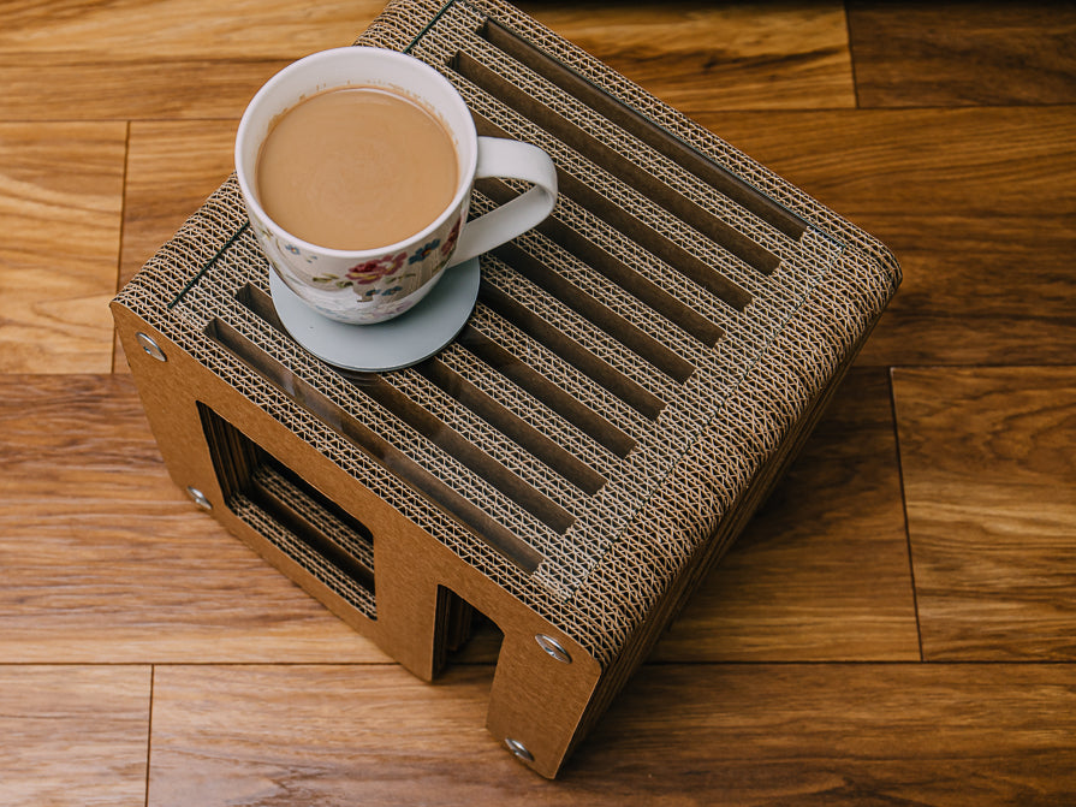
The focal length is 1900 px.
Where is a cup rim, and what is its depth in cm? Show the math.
Location: (376, 54)
Edges: (235, 143), (477, 149)
Apparent size = sqrt((477 - 235)^2 + (149 - 143)^2) = 242 px
Physical size: about 9.8 cm
Depth = focal length * physical size / apparent size = 1900 * 9.8 / 242 = 76.9 cm
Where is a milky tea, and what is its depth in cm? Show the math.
Location: (356, 168)
Edges: (255, 176), (458, 162)
Apparent size = sqrt((458 - 255)^2 + (176 - 162)^2) = 203 px
Physical size: about 8.4 cm
Depth = focal length * physical size / apparent size = 1900 * 8.4 / 203 = 78.6 cm
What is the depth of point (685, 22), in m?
1.18
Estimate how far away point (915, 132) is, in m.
1.15
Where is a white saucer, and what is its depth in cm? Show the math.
Location: (386, 334)
Edges: (291, 336), (473, 309)
Apparent size = sqrt((473 - 291)^2 + (336 - 309)^2) = 184 px
Physical size: about 8.0 cm
Depth = focal length * physical size / apparent size = 1900 * 8.0 / 184 = 82.6 cm
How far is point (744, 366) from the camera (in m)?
0.82
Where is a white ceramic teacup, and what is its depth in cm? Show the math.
Location: (417, 251)
Edges: (235, 159), (541, 220)
Apparent size = sqrt((541 - 235)^2 + (220 - 159)^2) = 312 px
Physical size: about 12.8 cm
Depth = focal length * physical size / apparent size = 1900 * 12.8 / 312 = 77.9 cm
